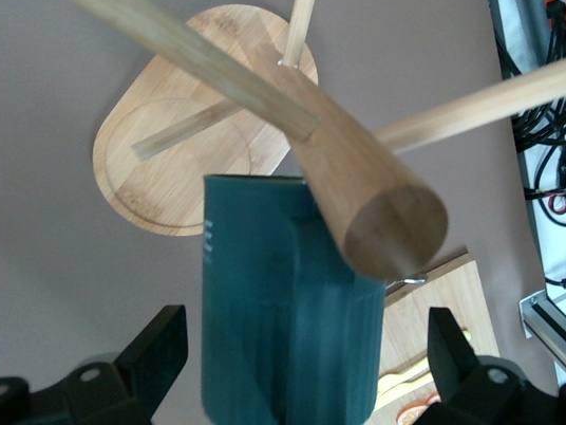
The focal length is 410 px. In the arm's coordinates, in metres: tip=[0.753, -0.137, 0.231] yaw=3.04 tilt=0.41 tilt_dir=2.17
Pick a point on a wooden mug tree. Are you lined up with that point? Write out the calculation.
Wooden mug tree: pixel (340, 166)
Going straight down, the gripper lands at: (307, 330)
Error right in the picture: about 0.002 m
Error up in the picture: about 0.086 m
Picture right, in the arm's axes = (cos(yaw), sin(yaw)) = (cos(3.04), sin(3.04)) = (-0.995, 0.101)
Picture up, in the arm's axes = (-sin(yaw), cos(yaw)) = (-0.101, -0.995)
Move = error right * picture right + error up * picture up = 0.002 * (-0.995, 0.101) + 0.086 * (-0.101, -0.995) = (-0.011, -0.085) m
Target = tip + move = (0.753, -0.137) + (-0.011, -0.085) = (0.742, -0.222) m
Length of the move = sqrt((-0.011)^2 + (-0.085)^2) = 0.086 m
Lined up (within 0.02 m)? 0.086 >= 0.02, so no
